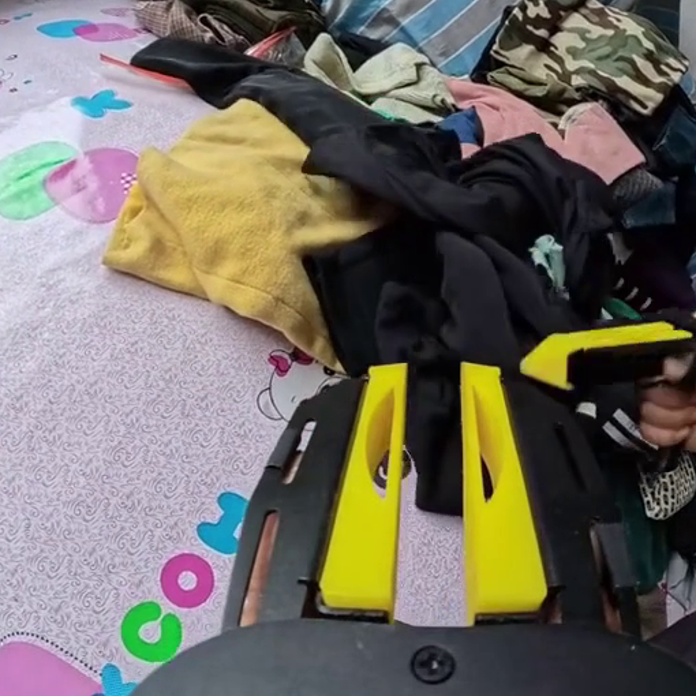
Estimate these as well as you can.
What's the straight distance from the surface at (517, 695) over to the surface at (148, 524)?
~28.8 centimeters
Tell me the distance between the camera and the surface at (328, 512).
~7.6 centimeters
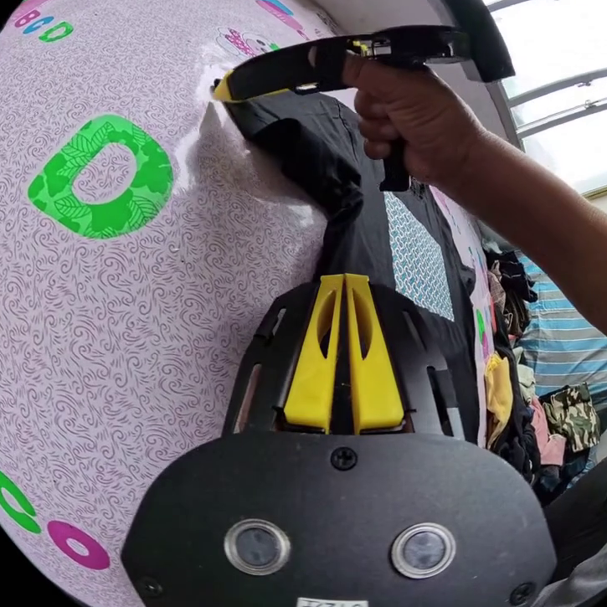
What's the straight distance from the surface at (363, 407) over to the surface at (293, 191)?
~21.4 centimeters
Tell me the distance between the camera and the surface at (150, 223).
~13.3 centimeters
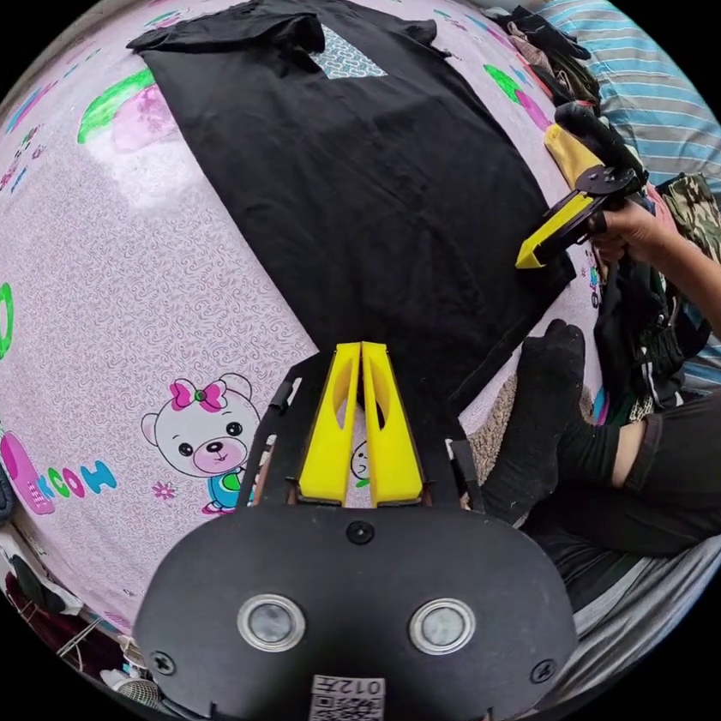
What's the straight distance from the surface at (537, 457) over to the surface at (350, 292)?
~28.1 centimeters
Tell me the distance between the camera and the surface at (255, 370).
~19.6 centimeters
